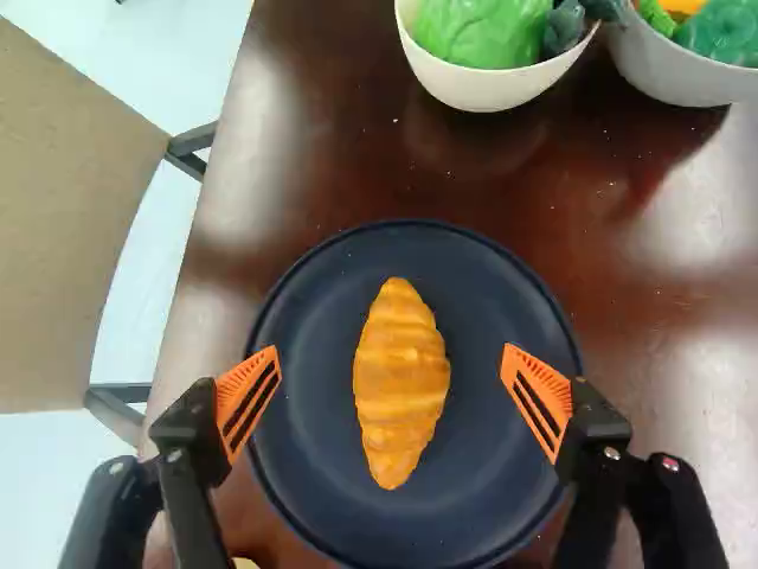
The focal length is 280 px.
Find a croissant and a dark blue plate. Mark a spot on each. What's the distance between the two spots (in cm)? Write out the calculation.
Croissant: at (400, 381), depth ≈ 18.0 cm
Dark blue plate: at (475, 504), depth ≈ 19.6 cm
Offset across the image ≈ 10.6 cm
Depth offset = 19.6 − 18.0 = 1.6 cm
Total distance = √(offset across the image² + depth offset²) = √(10.6² + 1.6²) = 10.7 cm
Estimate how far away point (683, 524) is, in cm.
8.1
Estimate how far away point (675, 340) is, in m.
0.209
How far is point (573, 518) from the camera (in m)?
0.086
